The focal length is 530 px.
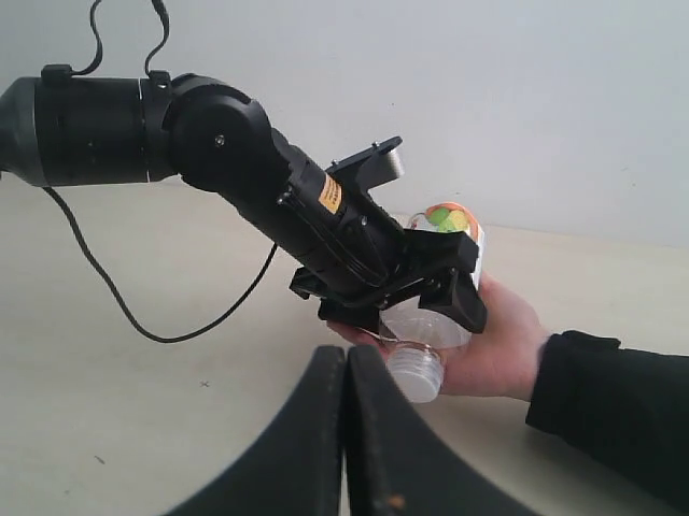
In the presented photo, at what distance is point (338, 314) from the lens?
41.4 cm

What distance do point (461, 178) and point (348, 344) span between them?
0.303 meters

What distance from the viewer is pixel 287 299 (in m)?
0.614

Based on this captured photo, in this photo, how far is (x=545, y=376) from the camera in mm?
368

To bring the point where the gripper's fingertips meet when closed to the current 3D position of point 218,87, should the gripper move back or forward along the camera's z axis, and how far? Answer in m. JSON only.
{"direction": "forward", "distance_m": 0.183}

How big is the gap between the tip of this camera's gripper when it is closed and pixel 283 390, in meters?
0.398

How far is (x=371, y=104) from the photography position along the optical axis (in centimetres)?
70.2

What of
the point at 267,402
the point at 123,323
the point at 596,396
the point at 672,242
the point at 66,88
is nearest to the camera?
the point at 66,88

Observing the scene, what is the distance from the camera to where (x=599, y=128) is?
630mm

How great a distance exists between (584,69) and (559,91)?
0.034 metres

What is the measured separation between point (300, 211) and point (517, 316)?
0.176 m

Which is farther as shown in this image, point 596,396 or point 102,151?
point 596,396

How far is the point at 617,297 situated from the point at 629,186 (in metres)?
0.149

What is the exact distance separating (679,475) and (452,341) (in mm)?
150

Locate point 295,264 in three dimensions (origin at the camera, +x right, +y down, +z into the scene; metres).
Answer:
(-0.060, 0.036, 0.672)

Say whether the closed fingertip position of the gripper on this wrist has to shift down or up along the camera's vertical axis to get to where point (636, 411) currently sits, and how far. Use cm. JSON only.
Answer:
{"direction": "down", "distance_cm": 7.4}

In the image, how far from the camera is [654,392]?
328mm

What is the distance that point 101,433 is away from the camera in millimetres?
466

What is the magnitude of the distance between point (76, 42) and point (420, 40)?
20.31 inches

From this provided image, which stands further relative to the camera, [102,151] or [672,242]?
[672,242]

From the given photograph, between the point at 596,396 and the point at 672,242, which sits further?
the point at 672,242

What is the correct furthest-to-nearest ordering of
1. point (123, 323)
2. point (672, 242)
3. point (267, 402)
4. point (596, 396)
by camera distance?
point (672, 242) → point (123, 323) → point (267, 402) → point (596, 396)

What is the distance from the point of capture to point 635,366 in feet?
1.128

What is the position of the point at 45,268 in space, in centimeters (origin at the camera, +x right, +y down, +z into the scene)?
(-38.3, 4.0, 69.0)

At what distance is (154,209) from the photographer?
32.20 inches

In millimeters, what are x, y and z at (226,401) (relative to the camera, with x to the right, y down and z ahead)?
(-107, 152, 490)

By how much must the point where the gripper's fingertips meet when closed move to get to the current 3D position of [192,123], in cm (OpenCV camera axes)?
(-8.5, -9.7, 17.5)
